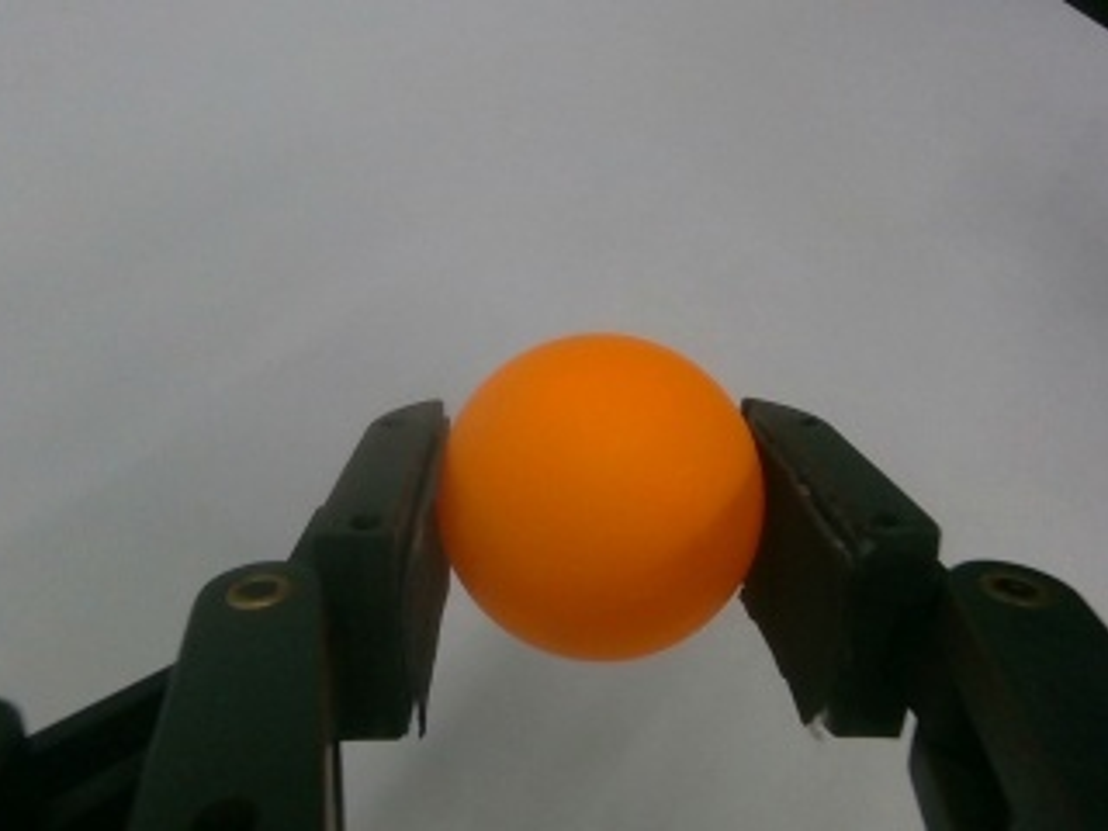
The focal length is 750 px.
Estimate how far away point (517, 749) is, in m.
0.16
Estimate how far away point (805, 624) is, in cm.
7.6
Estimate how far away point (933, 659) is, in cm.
6.8
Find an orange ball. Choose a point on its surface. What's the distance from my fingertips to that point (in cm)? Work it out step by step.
Where the fingertips would meet: at (584, 465), depth ≈ 11.4 cm
Orange ball: at (604, 479), depth ≈ 6.8 cm
Forward = object depth - fingertip depth = 6.8 - 11.4 = -4.6 cm
Right of the fingertips ≈ -0.2 cm
Down from the fingertips ≈ -0.2 cm
Total distance = sqrt(forward^2 + right^2 + down^2) = sqrt((-4.6)^2 + (-0.2)^2 + (-0.2)^2) = 4.6 cm
